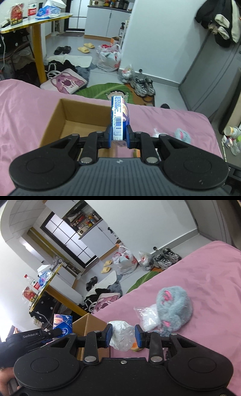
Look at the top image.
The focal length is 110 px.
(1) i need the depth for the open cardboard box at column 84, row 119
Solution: 31.3cm
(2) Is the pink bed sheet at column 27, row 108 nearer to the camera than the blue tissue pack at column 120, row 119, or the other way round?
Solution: The blue tissue pack
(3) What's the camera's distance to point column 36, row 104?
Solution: 32.9cm
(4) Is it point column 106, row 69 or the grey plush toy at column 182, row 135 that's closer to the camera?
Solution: The grey plush toy at column 182, row 135
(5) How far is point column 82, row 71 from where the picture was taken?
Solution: 123.9cm
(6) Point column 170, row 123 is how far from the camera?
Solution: 39.9cm
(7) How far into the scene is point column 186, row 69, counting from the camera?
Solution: 128.0cm
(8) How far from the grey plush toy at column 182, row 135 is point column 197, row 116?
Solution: 24.4cm
